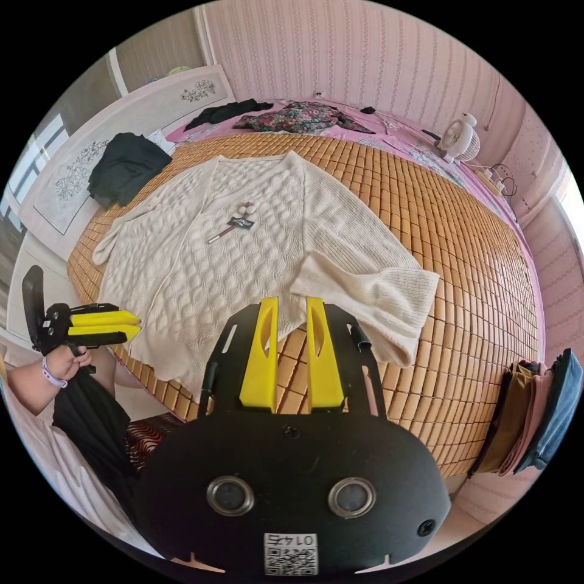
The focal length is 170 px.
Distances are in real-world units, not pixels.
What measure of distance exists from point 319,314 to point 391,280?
0.669ft

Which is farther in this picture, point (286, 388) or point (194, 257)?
point (194, 257)

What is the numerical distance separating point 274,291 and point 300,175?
30.5 cm

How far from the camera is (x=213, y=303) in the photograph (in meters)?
0.25

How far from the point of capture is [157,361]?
219 millimetres

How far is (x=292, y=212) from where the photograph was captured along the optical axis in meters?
0.31

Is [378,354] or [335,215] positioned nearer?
[378,354]

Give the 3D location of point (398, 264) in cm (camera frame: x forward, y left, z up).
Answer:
(25.6, -18.0, 5.5)

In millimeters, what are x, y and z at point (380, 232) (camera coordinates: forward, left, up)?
(284, -164, 120)

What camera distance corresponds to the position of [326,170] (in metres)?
0.37

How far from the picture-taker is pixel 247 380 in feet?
0.21

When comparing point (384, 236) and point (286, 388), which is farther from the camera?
point (384, 236)

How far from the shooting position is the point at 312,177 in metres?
0.35

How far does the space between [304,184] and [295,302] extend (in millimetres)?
282

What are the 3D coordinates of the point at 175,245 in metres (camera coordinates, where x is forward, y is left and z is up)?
(0.289, 0.240, 0.104)

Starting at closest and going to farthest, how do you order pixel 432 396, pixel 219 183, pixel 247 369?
pixel 247 369 → pixel 432 396 → pixel 219 183

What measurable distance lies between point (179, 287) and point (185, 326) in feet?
0.23

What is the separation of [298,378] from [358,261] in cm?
19.9

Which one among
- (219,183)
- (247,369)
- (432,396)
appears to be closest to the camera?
(247,369)

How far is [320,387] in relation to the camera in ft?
0.20

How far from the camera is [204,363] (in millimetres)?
217

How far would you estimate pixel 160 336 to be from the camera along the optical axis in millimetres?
233

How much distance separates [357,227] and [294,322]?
0.21 m
